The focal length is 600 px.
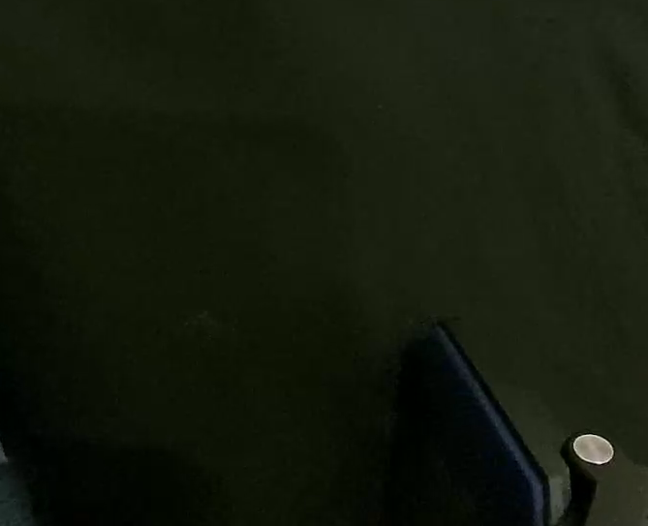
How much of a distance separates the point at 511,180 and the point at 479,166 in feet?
0.04

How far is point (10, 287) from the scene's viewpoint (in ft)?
0.33

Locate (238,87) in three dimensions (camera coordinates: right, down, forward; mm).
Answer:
(-19, -40, 130)

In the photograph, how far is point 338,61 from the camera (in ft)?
0.47

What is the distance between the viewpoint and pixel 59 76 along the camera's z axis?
0.373ft

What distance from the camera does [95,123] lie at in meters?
0.11

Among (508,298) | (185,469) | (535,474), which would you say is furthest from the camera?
(508,298)

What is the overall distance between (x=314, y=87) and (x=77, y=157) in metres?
0.06

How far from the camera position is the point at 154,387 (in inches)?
4.13

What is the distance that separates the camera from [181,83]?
125 mm

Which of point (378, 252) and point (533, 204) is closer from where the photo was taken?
point (378, 252)

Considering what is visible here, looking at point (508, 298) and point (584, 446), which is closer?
point (584, 446)

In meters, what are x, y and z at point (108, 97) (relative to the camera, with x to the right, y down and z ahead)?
(-0.046, -0.035, 0.117)

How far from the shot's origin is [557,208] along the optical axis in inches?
6.54

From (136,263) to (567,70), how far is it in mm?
158

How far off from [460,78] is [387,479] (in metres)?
0.11

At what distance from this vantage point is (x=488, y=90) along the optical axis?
167 millimetres

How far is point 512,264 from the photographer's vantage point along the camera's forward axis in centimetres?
15.1

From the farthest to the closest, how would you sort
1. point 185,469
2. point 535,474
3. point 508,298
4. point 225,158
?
1. point 508,298
2. point 225,158
3. point 185,469
4. point 535,474

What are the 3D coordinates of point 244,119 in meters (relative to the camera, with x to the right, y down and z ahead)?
(-0.017, -0.032, 0.128)

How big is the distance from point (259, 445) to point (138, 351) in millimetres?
29

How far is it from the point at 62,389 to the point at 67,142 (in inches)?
1.96

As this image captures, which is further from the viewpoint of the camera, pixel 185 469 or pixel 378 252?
pixel 378 252
